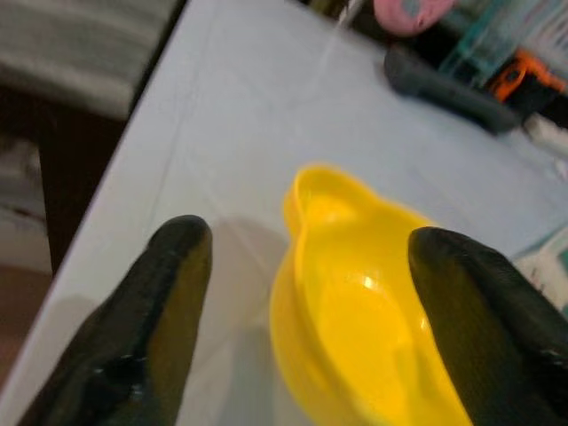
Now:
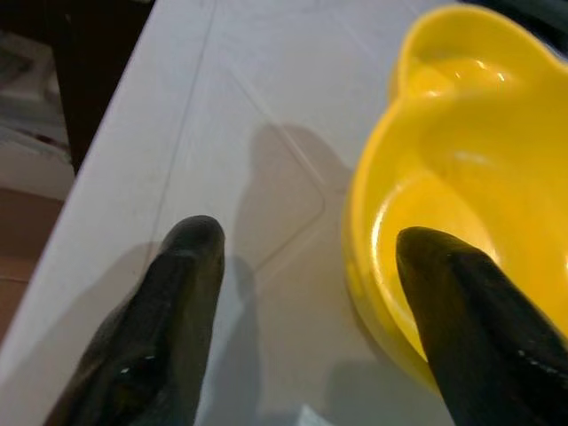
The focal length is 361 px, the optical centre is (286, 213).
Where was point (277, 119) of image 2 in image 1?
[230, 215]
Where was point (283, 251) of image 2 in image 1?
[230, 335]
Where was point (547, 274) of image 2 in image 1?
hidden
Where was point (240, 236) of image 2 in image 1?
hidden
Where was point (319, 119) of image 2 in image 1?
[268, 212]
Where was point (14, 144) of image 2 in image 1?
out of view
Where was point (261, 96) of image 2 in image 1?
[216, 196]
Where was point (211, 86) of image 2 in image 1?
[173, 191]
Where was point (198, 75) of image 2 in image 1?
[162, 182]
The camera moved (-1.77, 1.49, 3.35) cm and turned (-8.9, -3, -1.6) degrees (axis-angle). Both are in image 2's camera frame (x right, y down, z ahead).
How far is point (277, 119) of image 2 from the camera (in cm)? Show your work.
Same point in image 1: (230, 215)
Lens distortion: small
Without the rotation = (230, 215) rotated by (8.9, 3, 1.6) degrees = (249, 157)
Parallax in y = 157 - 119 = 38 px
Pixels from centre = 157 - 213 = -56 px
Depth = (focal length * move down - pixels from centre * move ahead) / parallax = (361 * 1.49 - (-56) * 3.35) / 38 = (537.89 - (-187.6)) / 38 = 725.49 / 38 = 19.1 cm
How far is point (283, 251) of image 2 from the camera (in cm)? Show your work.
Same point in image 1: (230, 335)
Lens distortion: small
Without the rotation = (230, 335) rotated by (8.9, 3, 1.6) degrees = (249, 273)
Parallax in x = 249 - 283 = -34 px
Pixels from centre = 249 - 286 = -37 px
Depth = (focal length * move right - pixels from centre * move ahead) / parallax = (361 * (-1.77) - (-37) * 3.35) / (-34) = (-638.97 - (-123.95)) / (-34) = -515.02 / (-34) = 15.1 cm
